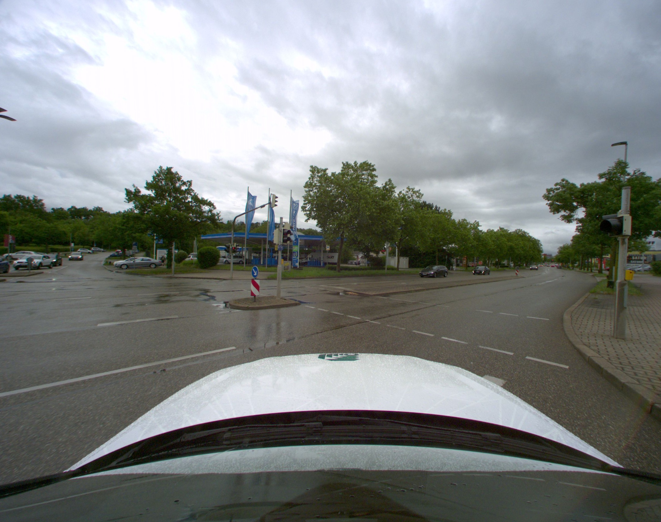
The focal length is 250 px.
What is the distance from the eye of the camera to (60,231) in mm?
55935

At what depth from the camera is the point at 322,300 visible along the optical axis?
31.8 ft

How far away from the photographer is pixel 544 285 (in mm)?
18658

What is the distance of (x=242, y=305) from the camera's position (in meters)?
8.21

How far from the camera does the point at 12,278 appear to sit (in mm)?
15896

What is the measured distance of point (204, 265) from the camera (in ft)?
105

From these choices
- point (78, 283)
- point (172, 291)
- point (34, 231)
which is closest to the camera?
point (172, 291)

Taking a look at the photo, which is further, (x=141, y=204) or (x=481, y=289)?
(x=141, y=204)

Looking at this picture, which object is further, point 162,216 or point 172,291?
point 162,216

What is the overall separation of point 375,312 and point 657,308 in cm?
975

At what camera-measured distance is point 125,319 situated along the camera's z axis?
6.08 meters

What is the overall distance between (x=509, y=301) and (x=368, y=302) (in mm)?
6034

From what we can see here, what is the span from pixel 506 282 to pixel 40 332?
2630 cm

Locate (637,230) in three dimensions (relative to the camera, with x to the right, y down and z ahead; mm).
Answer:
(17995, -1718, 14695)

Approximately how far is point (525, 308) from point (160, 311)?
11.9m

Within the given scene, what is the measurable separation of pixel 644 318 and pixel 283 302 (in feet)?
33.6

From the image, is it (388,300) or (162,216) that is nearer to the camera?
(388,300)

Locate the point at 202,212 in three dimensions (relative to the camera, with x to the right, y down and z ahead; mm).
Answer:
(-14448, -5062, 27015)

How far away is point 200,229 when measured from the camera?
96.8ft

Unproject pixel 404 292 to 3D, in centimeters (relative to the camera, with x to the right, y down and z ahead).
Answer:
(382, 179, 1359)

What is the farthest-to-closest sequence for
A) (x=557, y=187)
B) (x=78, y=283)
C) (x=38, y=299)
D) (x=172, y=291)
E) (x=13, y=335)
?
1. (x=557, y=187)
2. (x=78, y=283)
3. (x=172, y=291)
4. (x=38, y=299)
5. (x=13, y=335)

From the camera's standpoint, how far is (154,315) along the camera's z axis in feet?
21.3

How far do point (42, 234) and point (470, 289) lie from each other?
270 ft
